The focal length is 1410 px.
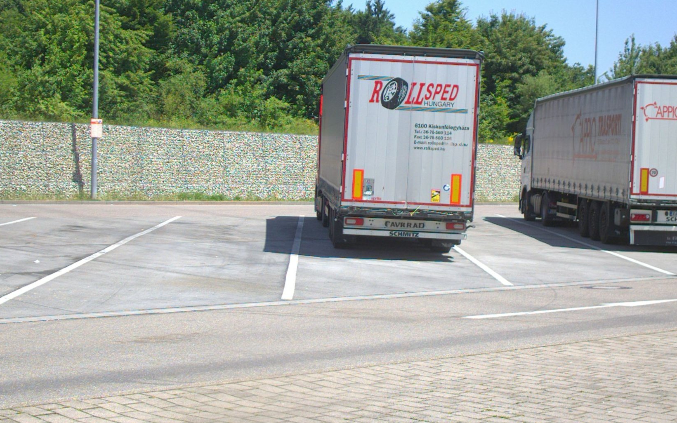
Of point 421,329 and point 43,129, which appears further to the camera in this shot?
point 43,129

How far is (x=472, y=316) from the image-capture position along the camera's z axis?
54.5 feet

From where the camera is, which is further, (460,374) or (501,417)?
(460,374)

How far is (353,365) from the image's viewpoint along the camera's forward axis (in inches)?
462

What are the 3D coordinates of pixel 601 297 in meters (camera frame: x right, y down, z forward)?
(3.76, 1.22, 20.29)

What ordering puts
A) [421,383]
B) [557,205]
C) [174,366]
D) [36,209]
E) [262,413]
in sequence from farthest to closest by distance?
[557,205] → [36,209] → [174,366] → [421,383] → [262,413]

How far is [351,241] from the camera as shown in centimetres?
2914

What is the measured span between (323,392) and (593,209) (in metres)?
29.4

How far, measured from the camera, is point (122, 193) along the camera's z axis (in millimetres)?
48880

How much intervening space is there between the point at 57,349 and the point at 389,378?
3945mm

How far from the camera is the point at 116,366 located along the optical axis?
38.0ft

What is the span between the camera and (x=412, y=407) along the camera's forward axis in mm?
8977

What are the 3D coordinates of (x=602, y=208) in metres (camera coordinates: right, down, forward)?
(6.85, -0.06, 36.78)

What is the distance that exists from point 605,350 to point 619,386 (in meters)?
2.01

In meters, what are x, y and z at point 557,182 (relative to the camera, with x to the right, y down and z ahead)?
(6.65, -0.88, 43.06)

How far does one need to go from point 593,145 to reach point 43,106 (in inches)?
832

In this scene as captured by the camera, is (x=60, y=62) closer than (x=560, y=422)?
No

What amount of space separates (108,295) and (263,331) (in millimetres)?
4451

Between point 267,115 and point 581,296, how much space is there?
38.8 meters

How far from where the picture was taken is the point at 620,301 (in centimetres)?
1938

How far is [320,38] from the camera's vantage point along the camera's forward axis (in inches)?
2355

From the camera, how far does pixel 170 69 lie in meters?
55.5

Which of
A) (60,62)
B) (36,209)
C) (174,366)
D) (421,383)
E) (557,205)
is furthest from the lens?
(60,62)
